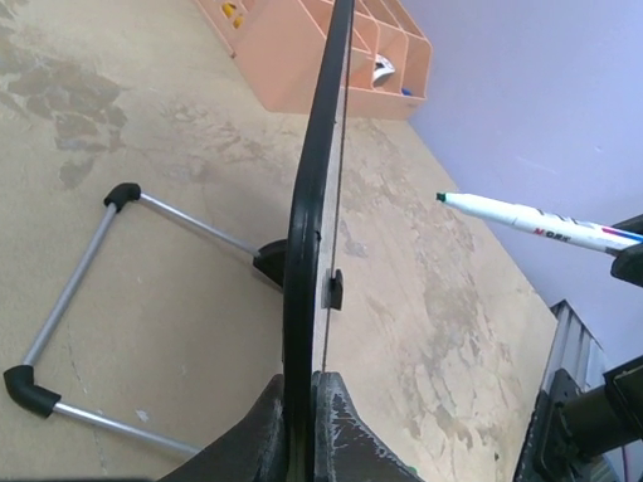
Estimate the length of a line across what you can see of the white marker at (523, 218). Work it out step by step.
Real span ≈ 8.2 cm
Edge pixels: (437, 197), (630, 245)
Span in the image = √((630 − 437)² + (245 − 197)²) = 199 px
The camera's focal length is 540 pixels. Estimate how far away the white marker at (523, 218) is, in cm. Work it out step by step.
Distance from the camera = focal length × real span / span in the image = 540 × 8.2 / 199 = 22.3 cm
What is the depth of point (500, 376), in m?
0.559
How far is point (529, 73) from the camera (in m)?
0.726
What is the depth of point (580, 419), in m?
0.553
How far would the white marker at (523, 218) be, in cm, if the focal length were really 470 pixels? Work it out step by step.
Distance from the camera = focal length × real span / span in the image = 470 × 8.2 / 199 = 19.4 cm
